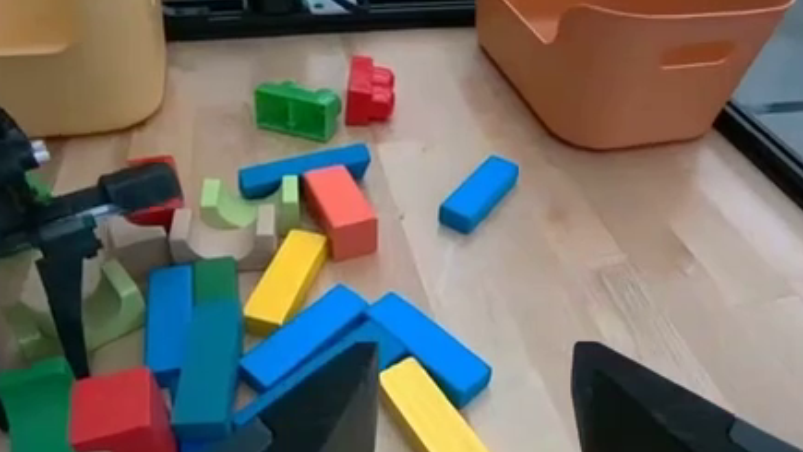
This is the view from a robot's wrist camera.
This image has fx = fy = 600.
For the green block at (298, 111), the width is 4 cm.
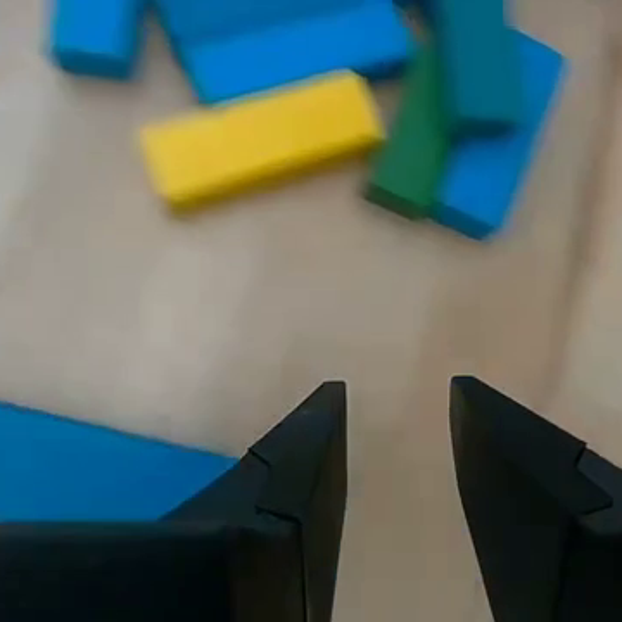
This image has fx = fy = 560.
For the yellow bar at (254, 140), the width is 3 cm.
